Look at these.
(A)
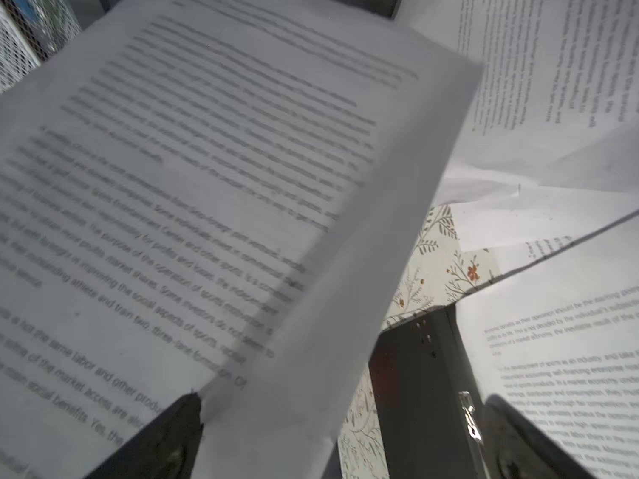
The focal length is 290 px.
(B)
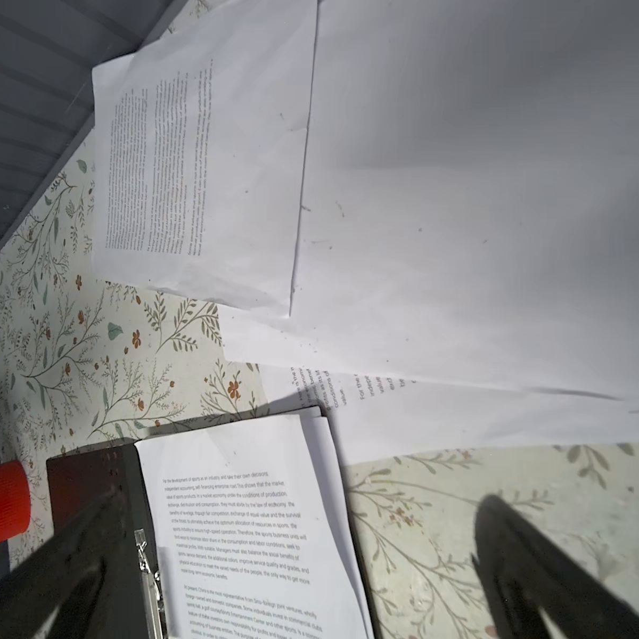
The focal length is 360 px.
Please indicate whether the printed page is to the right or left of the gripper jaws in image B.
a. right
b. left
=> b.
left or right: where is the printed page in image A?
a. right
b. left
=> a.
